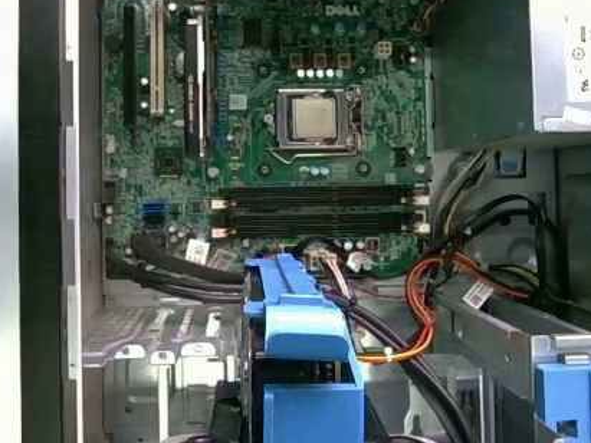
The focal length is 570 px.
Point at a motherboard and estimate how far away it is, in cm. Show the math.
Pixel: (265, 97)
Endpoints: (105, 107), (424, 107)
Span in the image = 424 - 105 = 319 px
True span ≈ 24.1 cm
Depth = focal length × true span / span in the image = 570 × 24.1 / 319 = 43.1 cm
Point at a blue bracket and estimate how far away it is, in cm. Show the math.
Pixel: (312, 420)
Endpoints: (263, 388), (363, 380)
Span in the image = √((363 - 263)² + (388 - 380)²) = 100 px
True span ≈ 2.0 cm
Depth = focal length × true span / span in the image = 570 × 2.0 / 100 = 11.4 cm
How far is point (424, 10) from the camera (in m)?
0.435
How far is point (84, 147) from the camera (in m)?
0.380
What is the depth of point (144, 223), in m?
0.416
